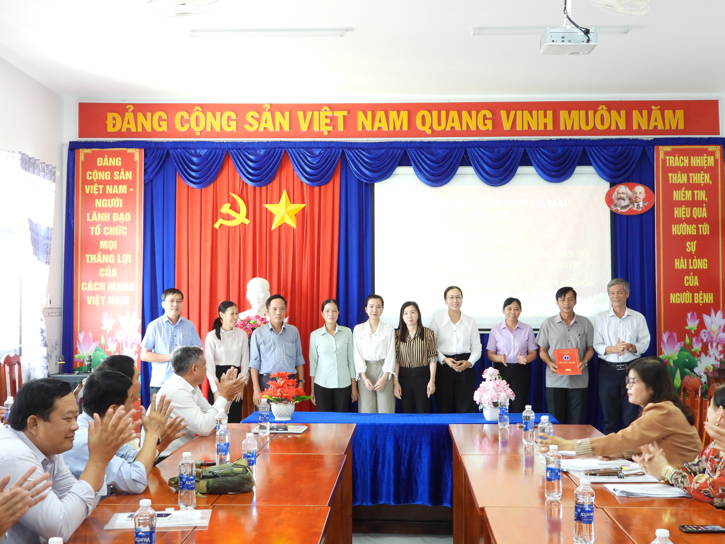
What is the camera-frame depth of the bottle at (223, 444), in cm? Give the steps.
Edge pixels: (222, 419), (222, 463)
True size across the view ≈ 21.2 cm
Size in the image = 463 − 419 = 44 px
Focal length ≈ 920 px
Depth = focal length × true size ÷ size in the image = 920 × 21.2 ÷ 44 = 443.3 cm
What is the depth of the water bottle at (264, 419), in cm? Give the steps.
Edge pixels: (263, 398), (263, 436)
True size across the view ≈ 21.5 cm
Size in the image = 436 − 398 = 38 px
Depth = focal length × true size ÷ size in the image = 920 × 21.5 ÷ 38 = 520.5 cm
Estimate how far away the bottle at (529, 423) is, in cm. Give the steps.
Edge pixels: (528, 405), (528, 445)
True size across the view ≈ 22.5 cm
Size in the image = 445 − 405 = 40 px
Depth = focal length × true size ÷ size in the image = 920 × 22.5 ÷ 40 = 517.5 cm
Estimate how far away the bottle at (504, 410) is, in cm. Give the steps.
Edge pixels: (503, 392), (503, 428)
True size across the view ≈ 22.2 cm
Size in the image = 428 − 392 = 36 px
Depth = focal length × true size ÷ size in the image = 920 × 22.2 ÷ 36 = 567.3 cm
